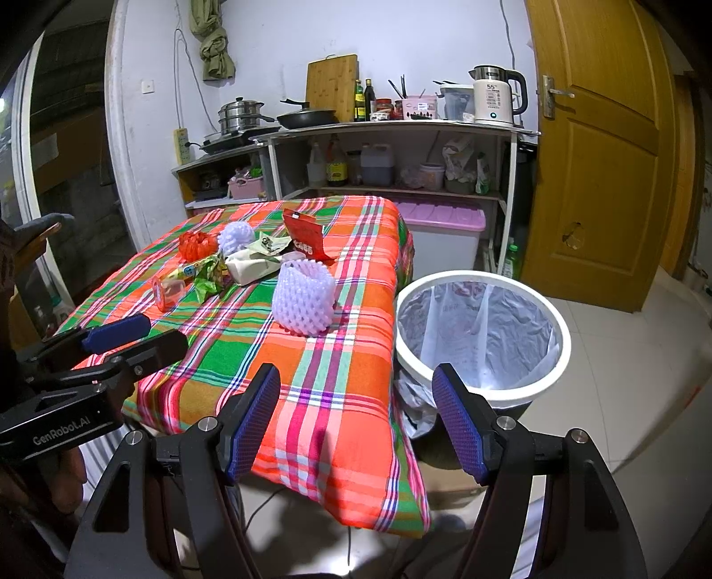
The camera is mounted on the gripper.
Prompt: Estimate the real-world distance between the point at (271, 110) and the point at (214, 151).
Response: 18.9 in

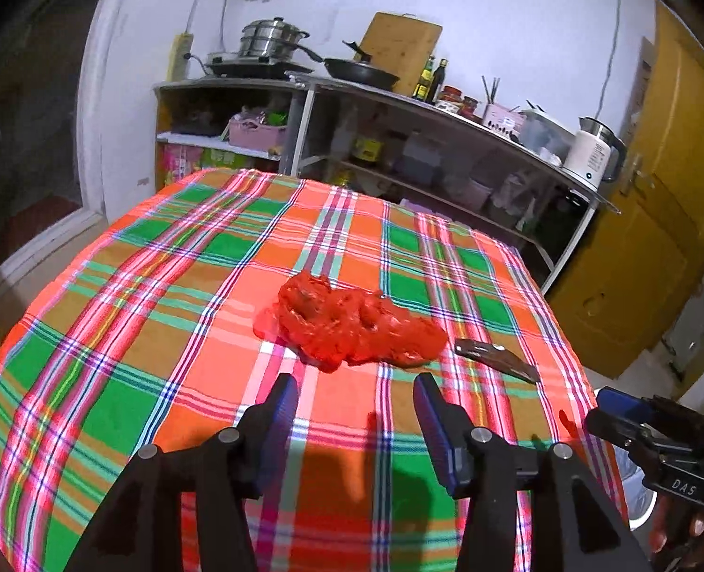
Prompt: Estimate the real-world distance between the point at (320, 382) and the point at (566, 186).
Response: 55.4 in

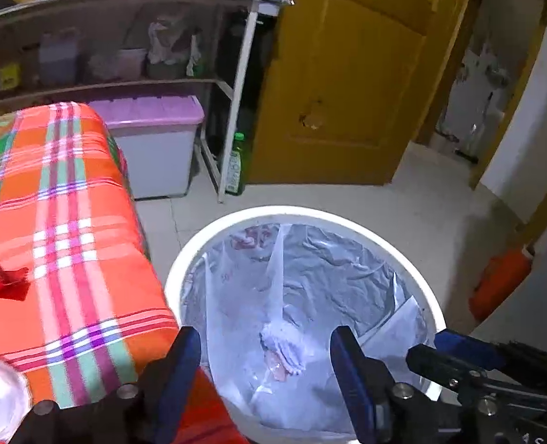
Prompt: Estimate the real-world distance between the point at (296, 57) and the point at (17, 273).
Response: 40.1 in

